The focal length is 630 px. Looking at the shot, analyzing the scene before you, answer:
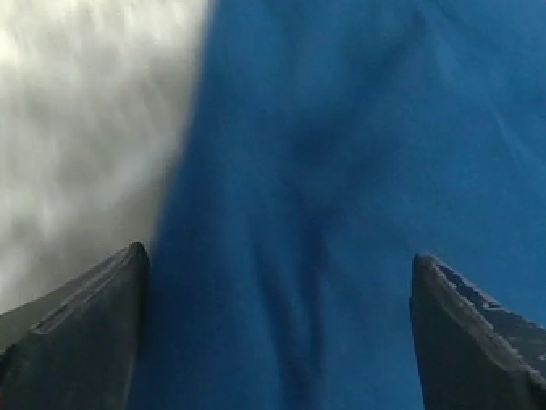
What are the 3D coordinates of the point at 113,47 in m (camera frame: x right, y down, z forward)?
(-0.038, -0.038, 0.153)

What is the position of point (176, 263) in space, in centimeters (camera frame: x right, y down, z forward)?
(-2.5, 1.5, 16.4)

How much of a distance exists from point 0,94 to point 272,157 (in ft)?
0.221

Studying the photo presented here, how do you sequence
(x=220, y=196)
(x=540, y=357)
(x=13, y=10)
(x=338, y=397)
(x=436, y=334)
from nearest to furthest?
(x=540, y=357)
(x=436, y=334)
(x=13, y=10)
(x=220, y=196)
(x=338, y=397)

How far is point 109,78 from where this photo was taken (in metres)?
0.154

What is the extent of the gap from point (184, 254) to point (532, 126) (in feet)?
0.401

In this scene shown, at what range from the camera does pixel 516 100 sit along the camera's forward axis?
0.661 ft

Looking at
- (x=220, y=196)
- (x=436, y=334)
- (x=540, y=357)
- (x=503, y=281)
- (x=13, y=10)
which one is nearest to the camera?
(x=540, y=357)

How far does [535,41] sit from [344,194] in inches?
3.34

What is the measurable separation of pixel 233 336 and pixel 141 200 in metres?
0.044

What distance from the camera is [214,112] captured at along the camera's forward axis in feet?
0.533

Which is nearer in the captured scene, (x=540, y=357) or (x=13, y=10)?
(x=540, y=357)

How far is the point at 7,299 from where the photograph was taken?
150mm

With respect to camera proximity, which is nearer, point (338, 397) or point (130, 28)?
point (130, 28)

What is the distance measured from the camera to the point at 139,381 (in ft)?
0.537

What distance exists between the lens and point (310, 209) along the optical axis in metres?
0.178

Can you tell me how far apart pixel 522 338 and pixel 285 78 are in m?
0.099

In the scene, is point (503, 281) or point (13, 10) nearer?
point (13, 10)

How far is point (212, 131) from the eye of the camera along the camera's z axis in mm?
163

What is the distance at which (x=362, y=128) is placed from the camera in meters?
0.183

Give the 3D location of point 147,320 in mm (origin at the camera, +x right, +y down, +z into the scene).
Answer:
(-32, 29, 163)

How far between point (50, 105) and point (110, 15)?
0.085 feet

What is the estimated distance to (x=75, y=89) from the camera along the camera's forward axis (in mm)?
151
